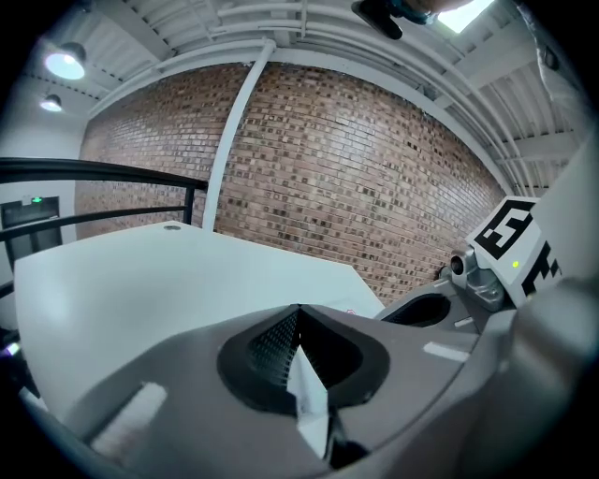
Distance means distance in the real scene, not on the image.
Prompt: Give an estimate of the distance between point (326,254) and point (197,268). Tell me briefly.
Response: The estimated distance from point (197,268) to point (326,254) is 105.0 centimetres.

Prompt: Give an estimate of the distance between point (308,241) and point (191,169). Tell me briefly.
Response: The estimated distance from point (191,169) to point (308,241) is 128.0 centimetres.

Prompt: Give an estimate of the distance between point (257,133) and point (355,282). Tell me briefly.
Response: The estimated distance from point (355,282) to point (257,133) is 128.7 centimetres.

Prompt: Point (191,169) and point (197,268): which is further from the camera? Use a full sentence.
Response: Looking at point (191,169) and point (197,268), the one further back is point (191,169).

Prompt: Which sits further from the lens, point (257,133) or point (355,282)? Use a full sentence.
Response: Comparing point (257,133) and point (355,282), the more distant object is point (257,133).

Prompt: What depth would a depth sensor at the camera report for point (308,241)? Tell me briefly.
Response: The camera sees point (308,241) at a depth of 119.0 centimetres.

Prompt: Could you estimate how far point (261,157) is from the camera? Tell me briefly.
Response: Point (261,157) sits 104.7 centimetres from the camera.

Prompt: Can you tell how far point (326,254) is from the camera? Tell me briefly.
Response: Point (326,254) has a depth from the camera of 121.2 centimetres.

